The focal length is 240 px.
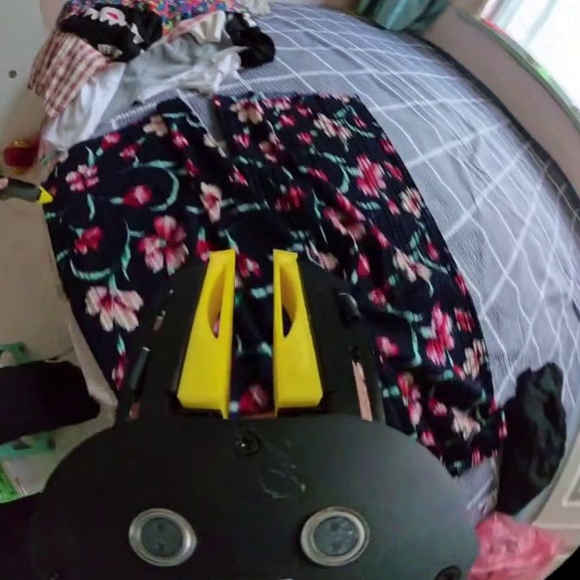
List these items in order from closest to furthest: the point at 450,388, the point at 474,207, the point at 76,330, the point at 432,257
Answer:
1. the point at 76,330
2. the point at 450,388
3. the point at 432,257
4. the point at 474,207

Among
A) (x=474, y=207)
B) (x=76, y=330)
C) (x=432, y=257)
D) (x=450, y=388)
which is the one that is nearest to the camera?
(x=76, y=330)

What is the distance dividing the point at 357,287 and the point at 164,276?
0.265m

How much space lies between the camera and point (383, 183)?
0.429m

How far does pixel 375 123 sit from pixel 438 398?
1.879 feet

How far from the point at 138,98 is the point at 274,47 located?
0.373m

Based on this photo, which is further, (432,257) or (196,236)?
(432,257)

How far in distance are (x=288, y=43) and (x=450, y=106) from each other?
0.629 m

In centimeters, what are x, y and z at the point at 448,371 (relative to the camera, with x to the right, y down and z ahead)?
(24.6, 13.2, 33.1)

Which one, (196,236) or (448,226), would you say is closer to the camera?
(196,236)

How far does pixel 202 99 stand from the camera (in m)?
0.380

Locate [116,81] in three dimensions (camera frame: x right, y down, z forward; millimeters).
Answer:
(-352, -418, 296)

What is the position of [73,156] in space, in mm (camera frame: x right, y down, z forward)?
(-372, -220, 272)

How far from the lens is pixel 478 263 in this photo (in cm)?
44.8

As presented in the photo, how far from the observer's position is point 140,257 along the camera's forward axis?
28.8 centimetres

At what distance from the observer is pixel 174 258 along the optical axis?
0.302 m

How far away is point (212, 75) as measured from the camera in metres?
0.375

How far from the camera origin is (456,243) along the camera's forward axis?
0.445 m

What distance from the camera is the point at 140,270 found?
0.935 ft

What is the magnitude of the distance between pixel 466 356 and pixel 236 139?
0.558m

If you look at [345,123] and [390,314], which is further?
[345,123]

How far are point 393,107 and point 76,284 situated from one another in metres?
0.814

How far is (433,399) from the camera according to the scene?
1.099ft
